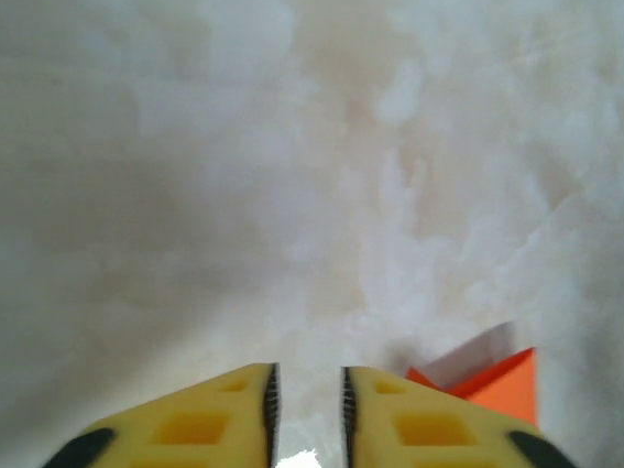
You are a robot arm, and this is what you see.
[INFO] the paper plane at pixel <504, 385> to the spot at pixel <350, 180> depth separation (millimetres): 32
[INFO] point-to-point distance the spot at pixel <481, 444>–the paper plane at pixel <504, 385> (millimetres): 115
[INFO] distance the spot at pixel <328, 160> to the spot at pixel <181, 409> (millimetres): 79
